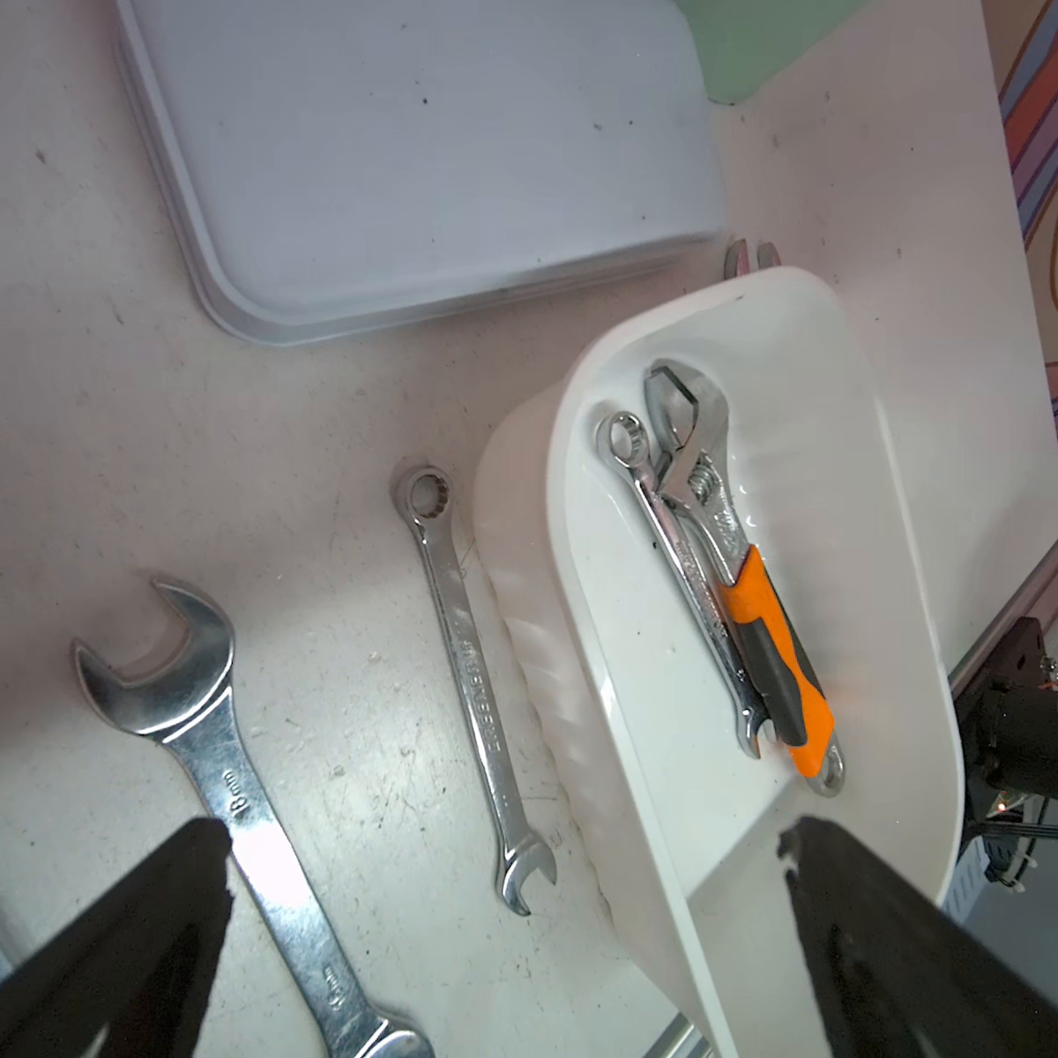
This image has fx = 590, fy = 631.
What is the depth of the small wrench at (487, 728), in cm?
19.3
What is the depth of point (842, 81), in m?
0.331
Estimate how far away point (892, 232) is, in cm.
35.6
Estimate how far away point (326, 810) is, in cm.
17.6
